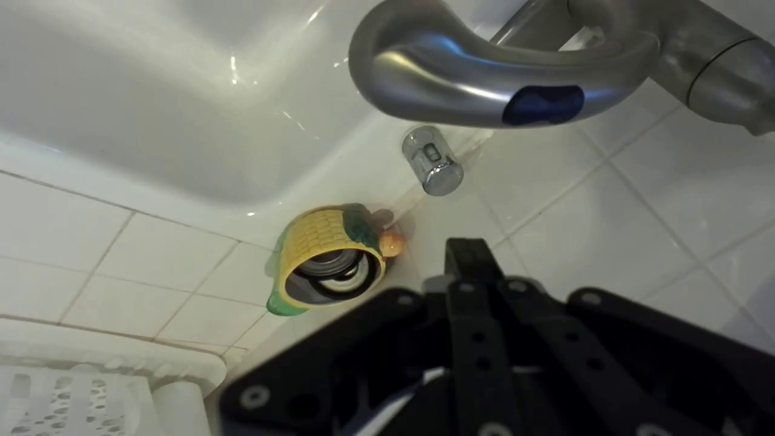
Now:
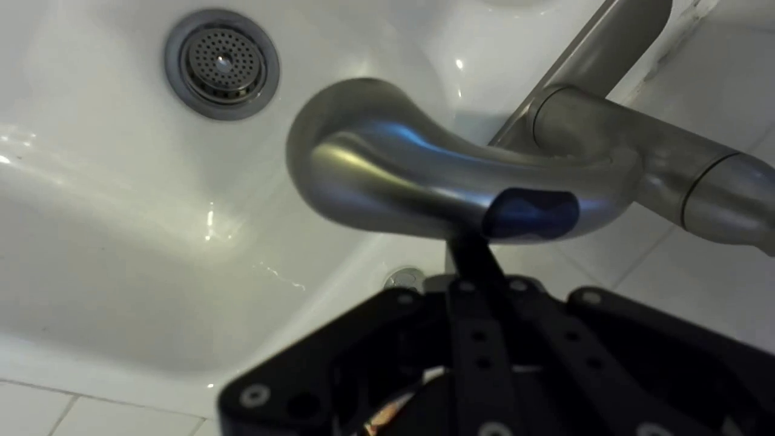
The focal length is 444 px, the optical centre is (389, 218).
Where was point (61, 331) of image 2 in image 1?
[115, 157]
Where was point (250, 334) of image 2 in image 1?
[279, 175]
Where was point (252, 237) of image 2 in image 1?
[275, 86]
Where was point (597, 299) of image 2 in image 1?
on the gripper
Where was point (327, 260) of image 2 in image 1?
[353, 113]
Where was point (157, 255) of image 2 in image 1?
[186, 96]
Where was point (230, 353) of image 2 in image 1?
[261, 190]
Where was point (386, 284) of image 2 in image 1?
[405, 140]
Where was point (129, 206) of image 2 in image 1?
[156, 43]
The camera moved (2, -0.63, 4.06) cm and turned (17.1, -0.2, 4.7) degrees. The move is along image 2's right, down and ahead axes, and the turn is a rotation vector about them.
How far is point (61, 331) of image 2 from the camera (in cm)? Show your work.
Same point in image 1: (115, 157)
Lens distortion: small
Without the rotation = (115, 157) rotated by (-17.1, 0.2, -4.7) degrees = (115, 313)
Shift in x = 115 - 61 = 54 px
Pixels from centre = 115 - 389 = -274 px
Depth = (focal length * move right - pixels from centre * move ahead) / shift = (444 * 2 - (-274) * 4.06) / 54 = (888 - (-1112.44)) / 54 = 2000.44 / 54 = 37.0 cm
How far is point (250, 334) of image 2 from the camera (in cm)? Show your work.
Same point in image 1: (279, 175)
Lens distortion: small
Without the rotation = (279, 175) rotated by (-17.1, 0.2, -4.7) degrees = (281, 318)
Shift in x = 281 - 250 = 31 px
Pixels from centre = 281 - 389 = -108 px
Depth = (focal length * move right - pixels from centre * move ahead) / shift = (444 * 2 - (-108) * 4.06) / 31 = (888 - (-438.48)) / 31 = 1326.48 / 31 = 42.8 cm
